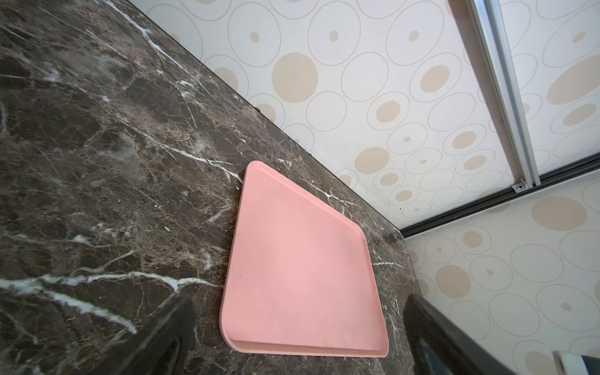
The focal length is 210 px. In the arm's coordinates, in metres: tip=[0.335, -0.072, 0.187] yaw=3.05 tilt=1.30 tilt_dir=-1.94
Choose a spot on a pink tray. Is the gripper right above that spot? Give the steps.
Pink tray: at (301, 303)
Spot straight below the gripper: (155, 348)
Error right in the picture ≈ 0.183 m
Error up in the picture ≈ 0.064 m
Picture right, in the arm's axes = (cos(yaw), sin(yaw)) = (cos(3.05), sin(3.05)) = (-0.996, 0.091)
Picture up, in the arm's axes = (-sin(yaw), cos(yaw)) = (-0.091, -0.996)
Move = error right · picture right + error up · picture up = 0.183 · (-0.996, 0.091) + 0.064 · (-0.091, -0.996) = (-0.188, -0.047) m
New position = tip + move = (0.335, -0.072) + (-0.188, -0.047) = (0.147, -0.119) m
Distance to move = √((-0.188)² + (-0.047)²) = 0.194 m
Lined up (within 0.02 m)? 0.194 ≥ 0.02, so no
